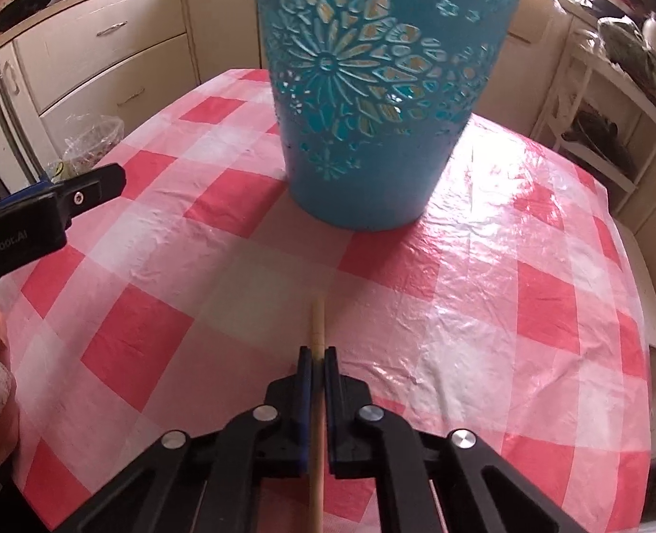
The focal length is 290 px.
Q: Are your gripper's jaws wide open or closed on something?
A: closed on something thin
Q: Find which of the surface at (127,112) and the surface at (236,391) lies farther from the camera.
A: Comparing the surface at (236,391) and the surface at (127,112), the more distant object is the surface at (127,112).
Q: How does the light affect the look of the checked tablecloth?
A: Bright light leaves shiny, washed-out glare on parts of the tablecloth, especially on the right.
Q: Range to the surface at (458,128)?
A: The distance between the lens and the surface at (458,128) is 126 mm.
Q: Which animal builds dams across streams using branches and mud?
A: the beaver
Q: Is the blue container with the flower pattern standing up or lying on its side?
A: standing up
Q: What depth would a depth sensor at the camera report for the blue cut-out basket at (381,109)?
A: The distance from the camera to the blue cut-out basket at (381,109) is 109 mm.
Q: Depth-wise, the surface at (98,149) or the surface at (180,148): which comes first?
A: From the camera's viewpoint, the closer of the surface at (98,149) and the surface at (180,148) is the surface at (180,148).
